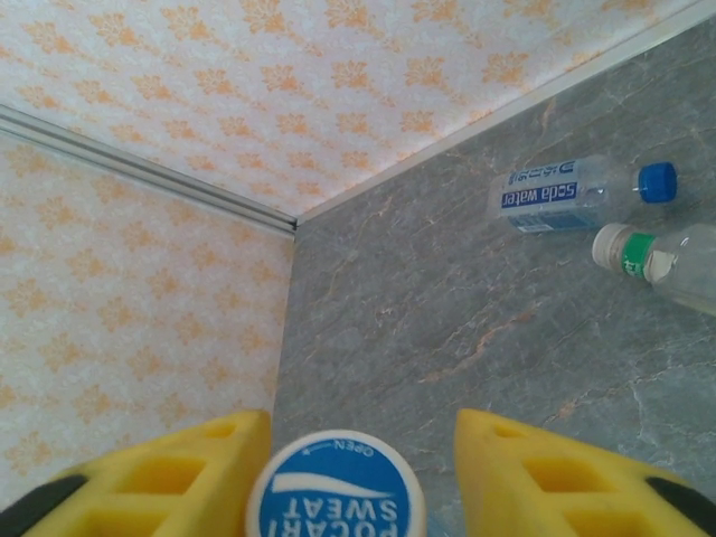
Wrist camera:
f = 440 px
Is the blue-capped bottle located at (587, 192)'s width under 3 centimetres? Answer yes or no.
no
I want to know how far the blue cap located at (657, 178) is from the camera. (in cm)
Somewhere near 34.9 centimetres.
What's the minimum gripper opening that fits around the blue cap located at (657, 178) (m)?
That'd be about 0.029 metres.
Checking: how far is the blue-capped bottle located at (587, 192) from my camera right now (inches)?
I'd say 14.9 inches.
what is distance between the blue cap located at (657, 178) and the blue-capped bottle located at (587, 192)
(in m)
About 0.051 metres, straight-line.
